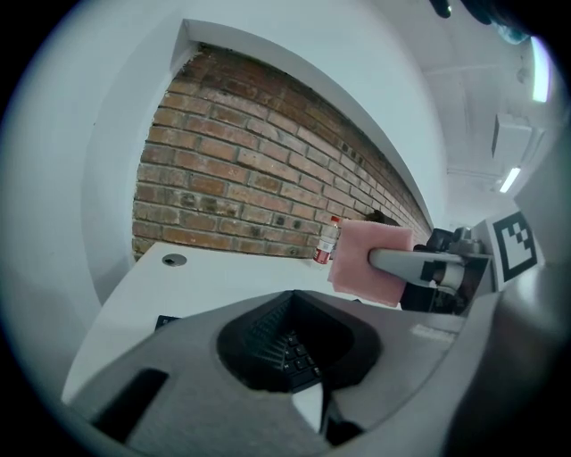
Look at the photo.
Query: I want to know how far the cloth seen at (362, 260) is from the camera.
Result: ~156 mm
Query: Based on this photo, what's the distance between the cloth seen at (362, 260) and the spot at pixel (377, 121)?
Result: ~625 mm
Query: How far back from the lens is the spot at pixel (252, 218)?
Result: ~461 mm
